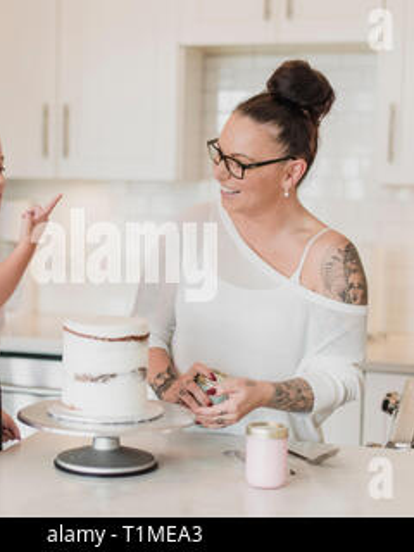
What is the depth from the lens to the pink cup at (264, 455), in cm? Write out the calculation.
Opposite edges: (267, 422), (267, 489)
Actual size parallel to the image plane ≈ 9.2 cm
Apparent size = 489 - 422 = 67 px
Focal length ≈ 1020 px
Distance = focal length · actual size / apparent size = 1020 · 9.2 / 67 = 140.1 cm
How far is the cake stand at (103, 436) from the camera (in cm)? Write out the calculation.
Opposite edges: (17, 418), (193, 420)
Actual size parallel to the image plane ≈ 25.1 cm
Apparent size = √((193 - 17)² + (420 - 418)²) = 176 px
Distance = focal length · actual size / apparent size = 1020 · 25.1 / 176 = 145.5 cm
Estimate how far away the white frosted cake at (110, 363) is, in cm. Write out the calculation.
Opposite edges: (107, 317), (107, 420)
Actual size parallel to the image plane ≈ 14.3 cm
Apparent size = 420 - 317 = 103 px
Distance = focal length · actual size / apparent size = 1020 · 14.3 / 103 = 141.6 cm
